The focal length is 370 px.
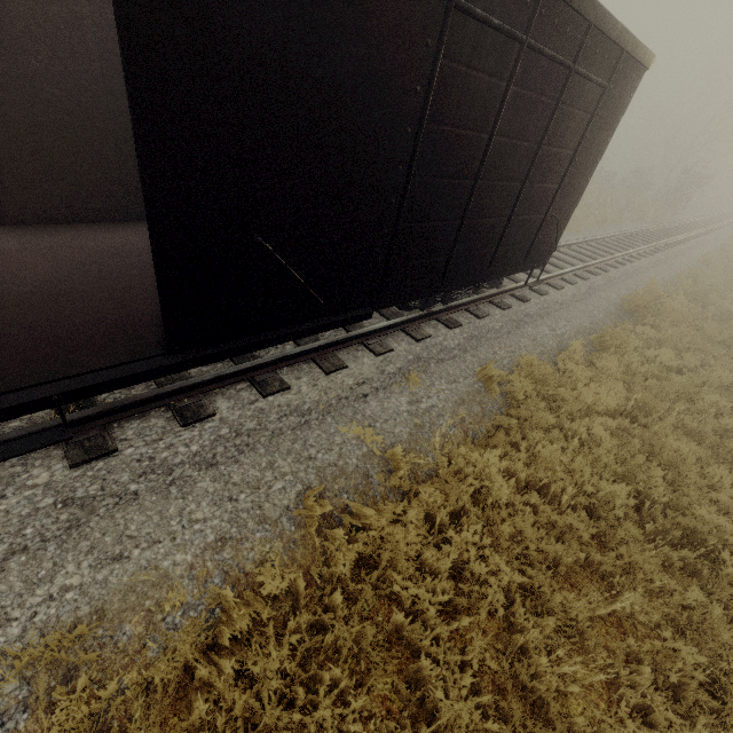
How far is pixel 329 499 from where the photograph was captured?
4168 millimetres

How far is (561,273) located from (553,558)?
934cm

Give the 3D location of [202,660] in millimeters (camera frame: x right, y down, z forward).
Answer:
(-1274, 2278, 2842)

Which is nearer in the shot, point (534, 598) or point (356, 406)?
point (534, 598)

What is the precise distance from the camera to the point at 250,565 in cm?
352

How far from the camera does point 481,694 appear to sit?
128 inches

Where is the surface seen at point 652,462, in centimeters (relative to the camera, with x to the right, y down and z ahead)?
(454, 152, 583)

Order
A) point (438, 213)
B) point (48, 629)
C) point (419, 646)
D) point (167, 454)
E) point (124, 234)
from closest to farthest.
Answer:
1. point (48, 629)
2. point (419, 646)
3. point (167, 454)
4. point (438, 213)
5. point (124, 234)

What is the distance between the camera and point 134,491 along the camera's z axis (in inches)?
144

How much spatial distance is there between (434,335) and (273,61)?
521 cm

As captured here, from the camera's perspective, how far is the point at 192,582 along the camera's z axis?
3.26 m

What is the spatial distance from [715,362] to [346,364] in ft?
33.1

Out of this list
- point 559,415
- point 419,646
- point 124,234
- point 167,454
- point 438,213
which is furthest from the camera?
point 559,415

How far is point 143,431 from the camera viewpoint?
4094mm

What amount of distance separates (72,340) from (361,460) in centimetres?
320

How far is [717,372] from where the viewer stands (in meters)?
8.44

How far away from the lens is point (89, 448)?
3744 millimetres

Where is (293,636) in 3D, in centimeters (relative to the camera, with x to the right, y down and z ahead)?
(-63, 235, 319)

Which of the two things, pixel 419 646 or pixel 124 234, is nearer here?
pixel 419 646

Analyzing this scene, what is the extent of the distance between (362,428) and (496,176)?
393 cm

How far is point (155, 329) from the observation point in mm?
3531

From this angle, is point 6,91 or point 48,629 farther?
point 6,91

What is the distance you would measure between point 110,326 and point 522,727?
5008 millimetres
